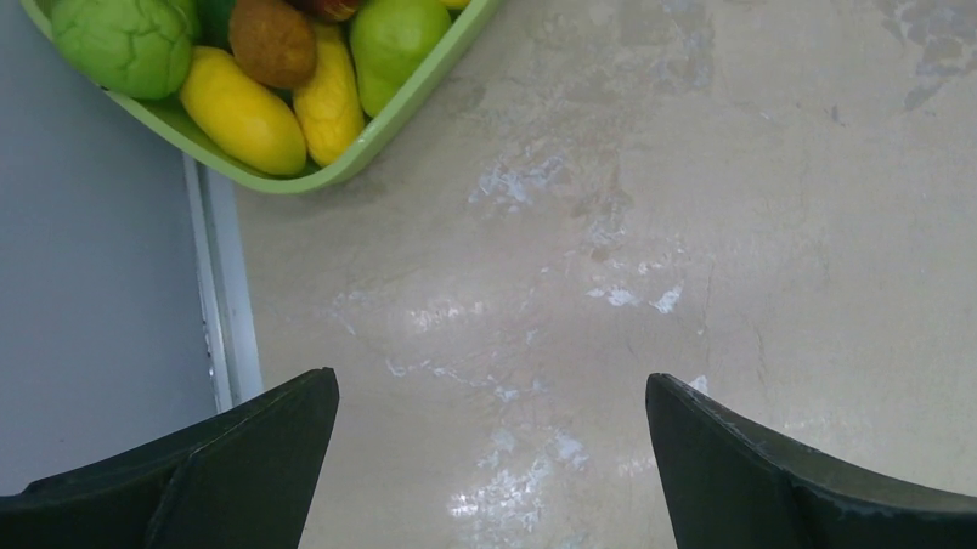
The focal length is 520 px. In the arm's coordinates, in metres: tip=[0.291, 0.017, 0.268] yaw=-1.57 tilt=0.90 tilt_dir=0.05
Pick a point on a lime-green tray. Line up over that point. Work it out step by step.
Lime-green tray: pixel (163, 115)
Going straight down, the gripper lands at: (524, 347)
Error right in the picture ≈ -0.236 m
Error up in the picture ≈ 0.154 m
Picture right, in the arm's axes = (cos(yaw), sin(yaw)) = (cos(-1.57), sin(-1.57)) = (0.001, -1.000)
Picture up, in the arm's axes = (-sin(yaw), cos(yaw)) = (1.000, 0.001)
Move = error right × picture right + error up × picture up = -0.236 × (0.001, -1.000) + 0.154 × (1.000, 0.001) = (0.154, 0.236) m
Target = tip + move = (0.291, 0.017) + (0.154, 0.236) = (0.445, 0.253) m
Distance to move = √(0.154² + 0.236²) = 0.282 m
Lined up to begin with (within 0.02 m)? 0.282 ≥ 0.02, so no
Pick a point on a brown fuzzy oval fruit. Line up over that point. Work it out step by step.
Brown fuzzy oval fruit: pixel (271, 29)
Going straight down, the gripper lands at: (524, 347)
Error right in the picture ≈ -0.157 m
Error up in the picture ≈ 0.203 m
Picture right, in the arm's axes = (cos(yaw), sin(yaw)) = (cos(-1.57), sin(-1.57)) = (0.001, -1.000)
Picture up, in the arm's axes = (-sin(yaw), cos(yaw)) = (1.000, 0.001)
Move = error right × picture right + error up × picture up = -0.157 × (0.001, -1.000) + 0.203 × (1.000, 0.001) = (0.203, 0.157) m
Target = tip + move = (0.291, 0.017) + (0.203, 0.157) = (0.494, 0.174) m
Distance to move = √(0.203² + 0.157²) = 0.257 m
Lined up to begin with (within 0.02 m)? 0.257 ≥ 0.02, so no
